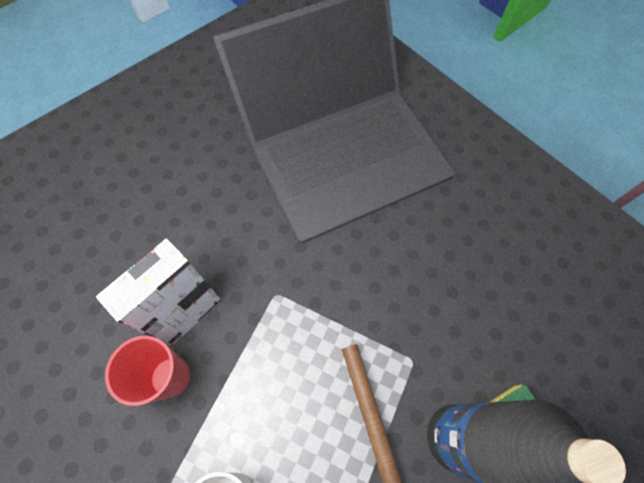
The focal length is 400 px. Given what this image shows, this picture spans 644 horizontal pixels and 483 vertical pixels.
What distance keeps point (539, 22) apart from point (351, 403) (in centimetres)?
200.6

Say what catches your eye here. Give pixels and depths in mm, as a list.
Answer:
- laptop (329, 113): 760 mm
- cup (145, 371): 568 mm
- box (160, 295): 477 mm
- bottle (519, 445): 333 mm

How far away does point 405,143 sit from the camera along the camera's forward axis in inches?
29.38

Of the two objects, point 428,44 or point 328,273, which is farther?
point 428,44

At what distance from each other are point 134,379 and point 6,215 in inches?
15.86

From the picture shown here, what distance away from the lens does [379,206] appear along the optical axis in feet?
2.280

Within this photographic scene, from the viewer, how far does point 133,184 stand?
2.362 ft

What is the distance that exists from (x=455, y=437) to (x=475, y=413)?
4.5 centimetres

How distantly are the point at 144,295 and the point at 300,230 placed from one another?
0.938ft

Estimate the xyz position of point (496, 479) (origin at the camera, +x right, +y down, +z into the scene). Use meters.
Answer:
(0.156, 0.213, 0.359)

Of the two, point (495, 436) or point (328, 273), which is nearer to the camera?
point (495, 436)

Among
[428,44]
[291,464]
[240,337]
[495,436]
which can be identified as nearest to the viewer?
[495,436]

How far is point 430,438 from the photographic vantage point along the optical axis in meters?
0.549

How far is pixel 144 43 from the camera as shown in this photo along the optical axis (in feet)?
5.765

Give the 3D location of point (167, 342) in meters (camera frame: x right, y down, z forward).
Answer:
(-0.226, 0.148, 0.587)

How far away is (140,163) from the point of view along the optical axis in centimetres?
73.8

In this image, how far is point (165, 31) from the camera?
5.865 ft

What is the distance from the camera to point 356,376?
0.571 meters
